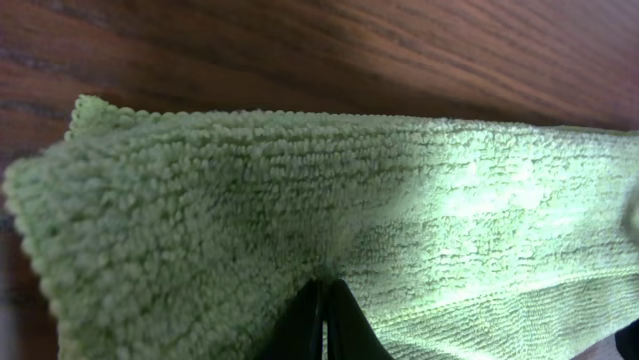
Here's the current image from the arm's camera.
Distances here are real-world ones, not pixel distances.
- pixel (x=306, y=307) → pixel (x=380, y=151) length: 51 millimetres
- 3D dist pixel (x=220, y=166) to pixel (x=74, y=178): 29 millimetres
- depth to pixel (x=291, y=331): 63 millimetres
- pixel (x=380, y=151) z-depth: 100 millimetres
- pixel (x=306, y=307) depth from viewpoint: 74 millimetres
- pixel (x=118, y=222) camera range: 69 millimetres
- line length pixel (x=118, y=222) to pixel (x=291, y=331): 43 millimetres
